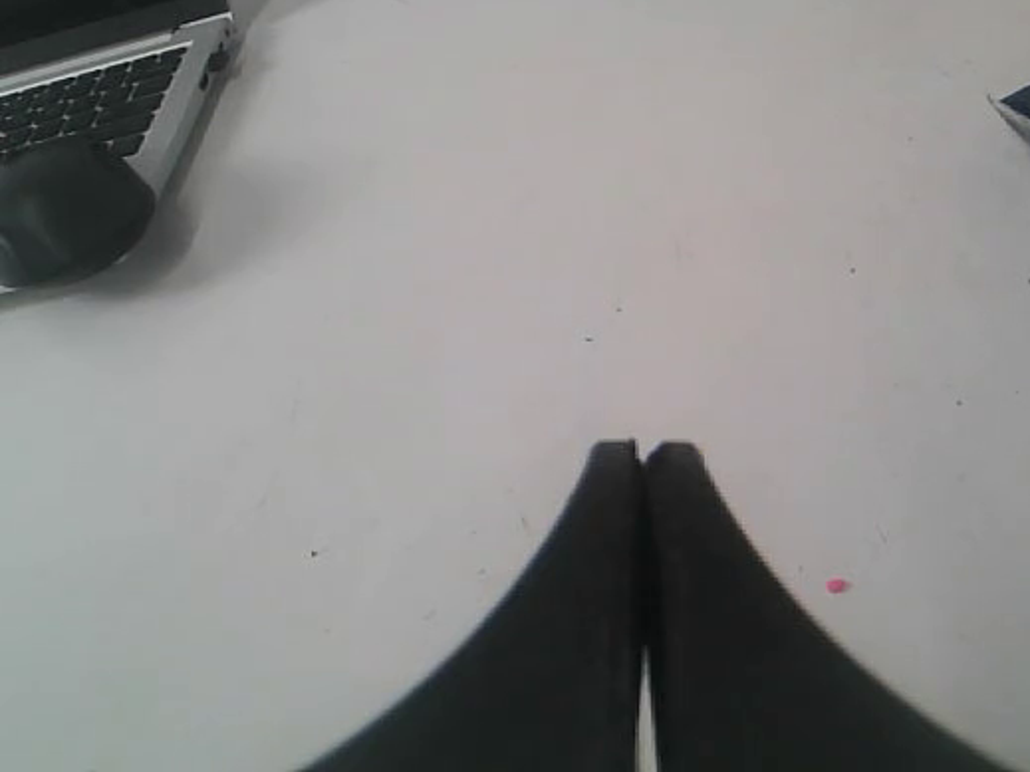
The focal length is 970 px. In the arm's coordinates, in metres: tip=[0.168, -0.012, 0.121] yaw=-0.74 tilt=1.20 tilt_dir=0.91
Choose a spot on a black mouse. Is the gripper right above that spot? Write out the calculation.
Black mouse: pixel (70, 207)
Where the gripper would land: below the image
Error right in the image ~ -0.265 m
Error up in the image ~ 0.252 m
Image right, in the arm's axes = (cos(yaw), sin(yaw)) = (cos(-0.74), sin(-0.74)) = (0.738, -0.674)
Image up, in the arm's axes = (-sin(yaw), cos(yaw)) = (0.674, 0.738)
Move = error right * image right + error up * image up = -0.265 * (0.738, -0.674) + 0.252 * (0.674, 0.738) = (-0.026, 0.365) m
Target = tip + move = (0.168, -0.012) + (-0.026, 0.365) = (0.142, 0.353) m
Distance to move = sqrt((-0.026)**2 + 0.365**2) = 0.366 m
Lined up (within 0.02 m)? 0.366 >= 0.02, so no
